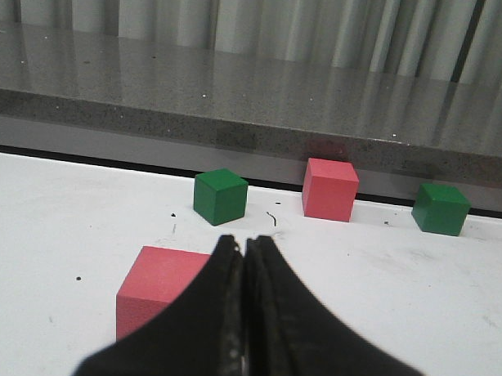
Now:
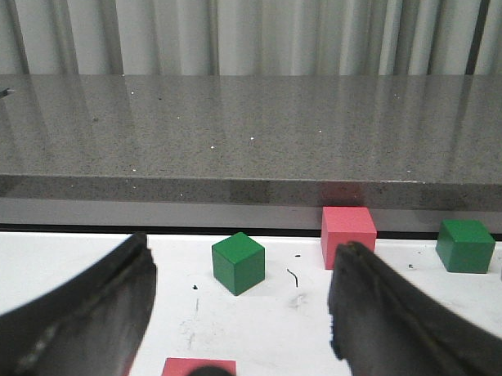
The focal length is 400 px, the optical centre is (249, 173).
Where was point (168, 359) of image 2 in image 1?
[144, 247]
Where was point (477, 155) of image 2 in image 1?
[459, 133]
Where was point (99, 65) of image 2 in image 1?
[94, 24]
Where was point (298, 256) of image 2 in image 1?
[278, 203]
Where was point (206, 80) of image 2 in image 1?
[201, 51]
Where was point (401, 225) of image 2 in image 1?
[381, 187]
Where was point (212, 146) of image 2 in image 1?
[204, 95]
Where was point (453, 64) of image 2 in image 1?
[439, 72]
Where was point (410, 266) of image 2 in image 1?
[386, 222]
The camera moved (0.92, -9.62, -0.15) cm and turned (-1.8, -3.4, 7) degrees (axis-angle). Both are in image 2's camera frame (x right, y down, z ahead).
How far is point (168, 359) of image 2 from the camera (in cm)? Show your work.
Match in image 1: (144, 247)
Lens distortion: small
With the camera's turn undone = (144, 247) rotated by (1.8, 3.4, -7) degrees = (178, 244)
Disparity in y = 244 - 359 = -115 px
Pixels from centre = 244 - 173 = 71 px
Depth = (focal length · move down - pixels from centre · move ahead) / disparity = (400 · (-9.62) - 71 · (-0.15)) / (-115) = (-3848 - (-10.65)) / (-115) = -3837.35 / (-115) = 33.4 cm
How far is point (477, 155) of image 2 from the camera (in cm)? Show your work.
Match in image 1: (459, 133)
Lens distortion: small
With the camera's turn undone = (459, 133) rotated by (1.8, 3.4, -7) degrees = (484, 91)
Disparity in y = 91 - 155 = -64 px
Pixels from centre = 91 - 173 = -82 px
Depth = (focal length · move down - pixels from centre · move ahead) / disparity = (400 · (-9.62) - (-82) · (-0.15)) / (-64) = (-3848 - 12.3) / (-64) = -3860.3 / (-64) = 60.3 cm
